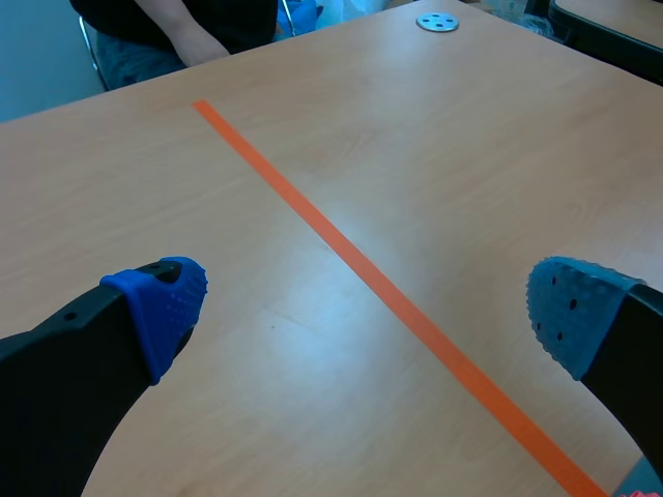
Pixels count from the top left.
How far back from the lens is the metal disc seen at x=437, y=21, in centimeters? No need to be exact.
69 cm

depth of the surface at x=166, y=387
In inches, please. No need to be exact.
12 in

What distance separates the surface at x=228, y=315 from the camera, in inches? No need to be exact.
13 in

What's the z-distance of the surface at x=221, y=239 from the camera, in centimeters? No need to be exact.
39 cm

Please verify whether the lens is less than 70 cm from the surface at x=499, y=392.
yes

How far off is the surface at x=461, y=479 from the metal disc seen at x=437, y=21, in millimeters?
700 mm

